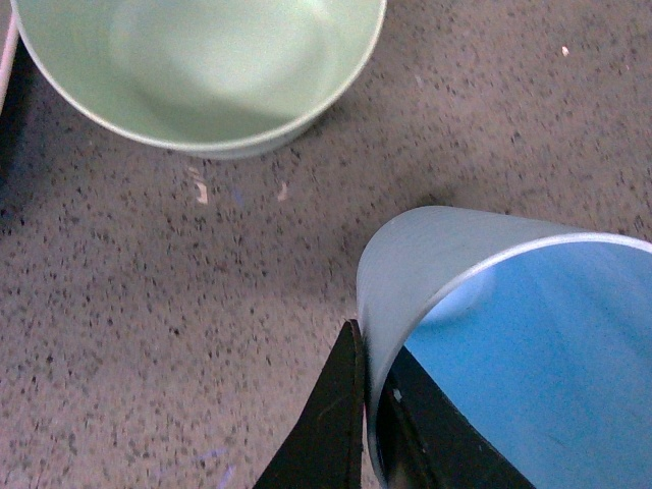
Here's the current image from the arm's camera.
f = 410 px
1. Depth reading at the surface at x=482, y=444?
0.063 metres
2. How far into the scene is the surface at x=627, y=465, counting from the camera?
0.097 metres
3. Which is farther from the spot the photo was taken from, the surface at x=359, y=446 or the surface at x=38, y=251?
The surface at x=38, y=251
